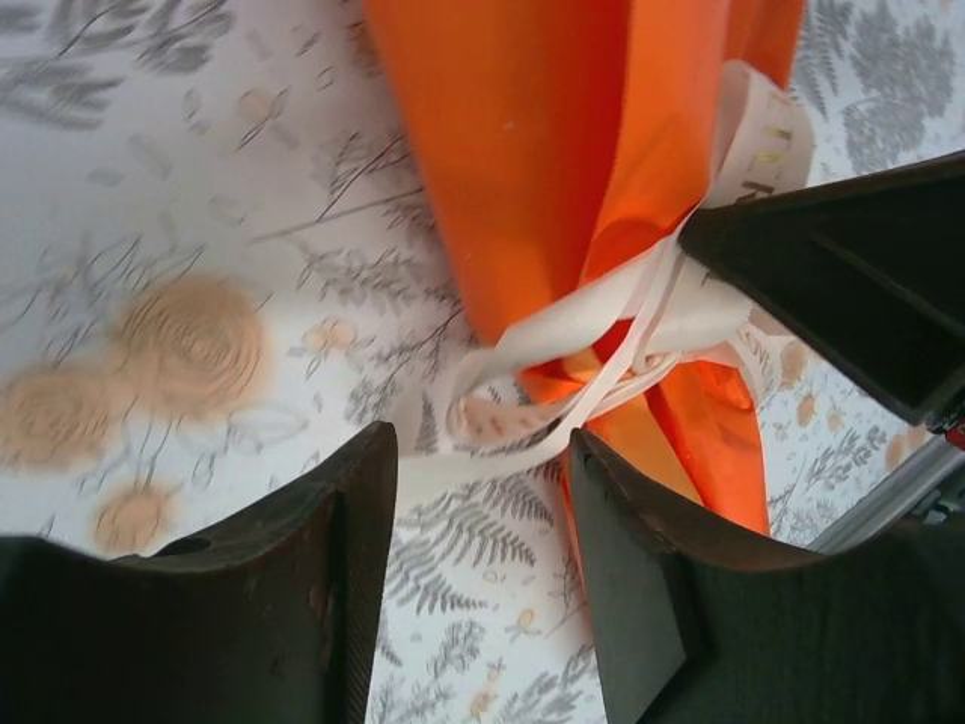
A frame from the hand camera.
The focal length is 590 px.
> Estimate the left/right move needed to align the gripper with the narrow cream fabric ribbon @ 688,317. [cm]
Right: 6.3cm.
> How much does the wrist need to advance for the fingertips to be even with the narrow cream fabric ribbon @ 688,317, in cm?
4.6cm.
